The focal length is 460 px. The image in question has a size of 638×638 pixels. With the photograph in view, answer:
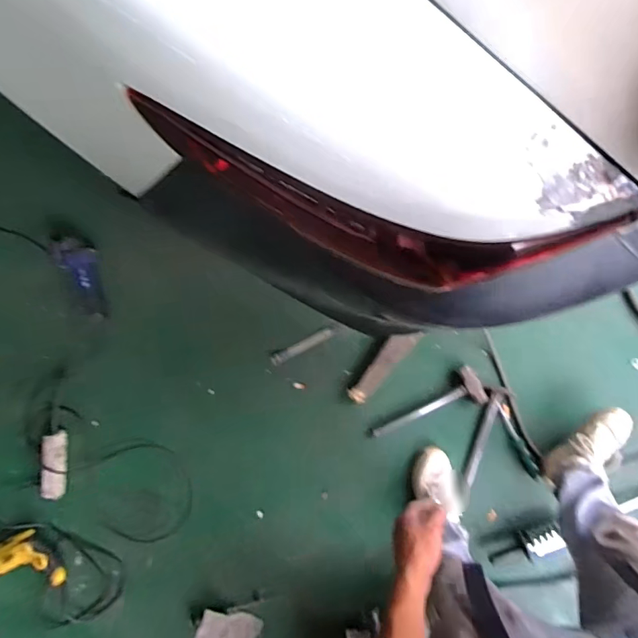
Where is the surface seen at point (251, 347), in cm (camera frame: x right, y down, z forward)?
(-18.8, 7.9, 130.6)

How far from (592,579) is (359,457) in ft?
2.17

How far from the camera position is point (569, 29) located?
0.844 feet

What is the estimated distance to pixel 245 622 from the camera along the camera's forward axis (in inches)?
54.95

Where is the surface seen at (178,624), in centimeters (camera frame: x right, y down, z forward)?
(-42.6, 93.1, 146.5)

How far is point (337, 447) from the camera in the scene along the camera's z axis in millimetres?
1346

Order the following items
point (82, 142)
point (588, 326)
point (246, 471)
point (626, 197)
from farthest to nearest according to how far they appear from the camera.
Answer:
point (246, 471)
point (588, 326)
point (82, 142)
point (626, 197)

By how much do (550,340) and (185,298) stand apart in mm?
983

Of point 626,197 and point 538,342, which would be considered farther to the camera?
point 538,342

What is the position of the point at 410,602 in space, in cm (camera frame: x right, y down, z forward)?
(11.0, 33.7, 55.8)

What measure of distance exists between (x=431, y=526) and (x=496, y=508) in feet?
2.40

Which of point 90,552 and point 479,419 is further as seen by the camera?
point 90,552

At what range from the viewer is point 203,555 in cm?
143.2

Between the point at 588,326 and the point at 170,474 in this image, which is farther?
the point at 170,474

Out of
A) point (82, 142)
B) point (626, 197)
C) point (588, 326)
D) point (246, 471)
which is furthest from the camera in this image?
point (246, 471)

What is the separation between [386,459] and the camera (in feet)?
4.29

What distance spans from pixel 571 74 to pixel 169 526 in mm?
1519

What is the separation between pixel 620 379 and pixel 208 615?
135.9 cm

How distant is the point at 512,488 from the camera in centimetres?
125.5

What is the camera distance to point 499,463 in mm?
1264

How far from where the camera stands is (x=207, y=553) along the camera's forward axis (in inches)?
56.22

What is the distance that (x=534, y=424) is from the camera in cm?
125.6

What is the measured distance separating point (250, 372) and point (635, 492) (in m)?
1.11
